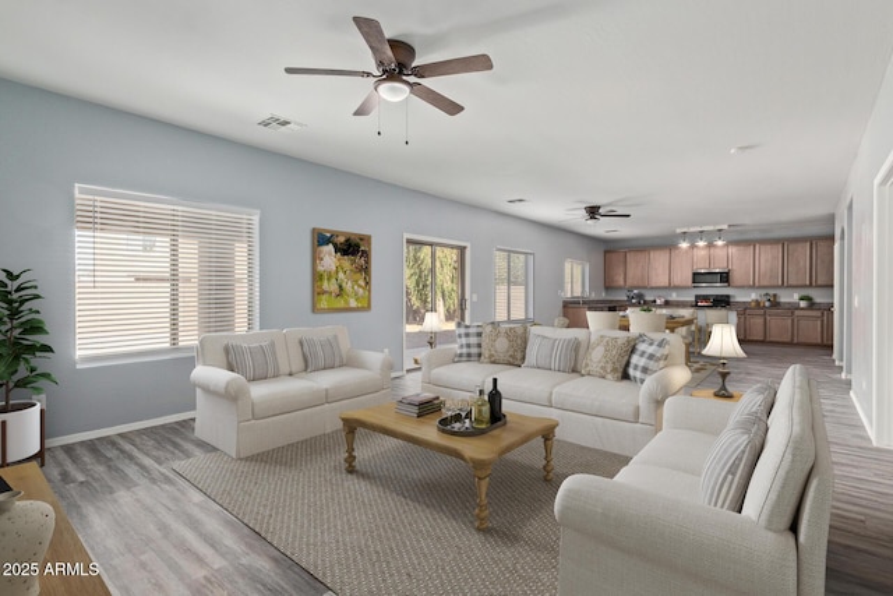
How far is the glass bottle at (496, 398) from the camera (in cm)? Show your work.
Endpoints: (493, 377), (497, 423)
Actual size: about 29.0 cm
Size in the image = sqrt((497 - 493)^2 + (423 - 377)^2) = 46 px
Focal length: about 460 px
Distance from the camera = focal length * actual size / size in the image = 460 * 29.0 / 46 = 290.0 cm
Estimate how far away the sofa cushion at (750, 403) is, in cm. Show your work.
Endpoints: (730, 420), (776, 385)
Actual size: about 26.3 cm
Size in the image = sqrt((776 - 730)^2 + (420 - 385)^2) = 58 px
Distance from the camera = focal length * actual size / size in the image = 460 * 26.3 / 58 = 208.6 cm
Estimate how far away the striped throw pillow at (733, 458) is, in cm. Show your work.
Endpoints: (749, 416), (716, 508)
Actual size: about 33.4 cm
Size in the image = sqrt((749 - 716)^2 + (508 - 416)^2) = 98 px
Distance from the camera = focal length * actual size / size in the image = 460 * 33.4 / 98 = 156.8 cm
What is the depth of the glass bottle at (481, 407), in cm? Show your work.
Endpoints: (480, 387), (481, 428)
Actual size: about 25.2 cm
Size in the image = sqrt((481 - 480)^2 + (428 - 387)^2) = 41 px
Distance from the camera = focal length * actual size / size in the image = 460 * 25.2 / 41 = 282.7 cm
